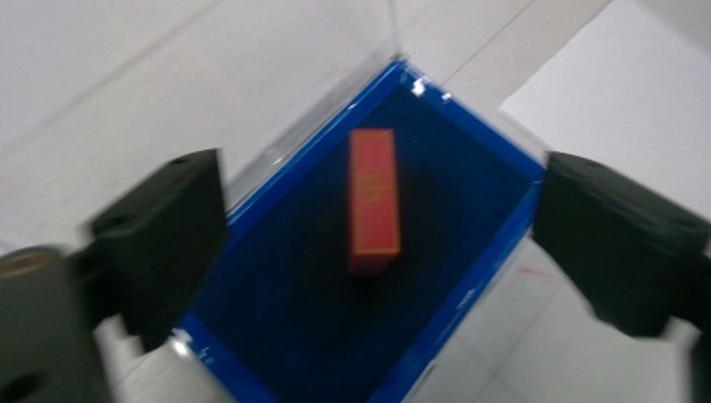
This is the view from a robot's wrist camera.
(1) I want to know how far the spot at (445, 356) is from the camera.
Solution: Roughly 13.0 cm from the viewpoint.
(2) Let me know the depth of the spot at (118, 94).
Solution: Roughly 15.9 cm.
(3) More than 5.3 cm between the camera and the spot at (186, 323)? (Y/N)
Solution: Y
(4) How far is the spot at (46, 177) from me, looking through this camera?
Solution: Its depth is about 14.5 cm.
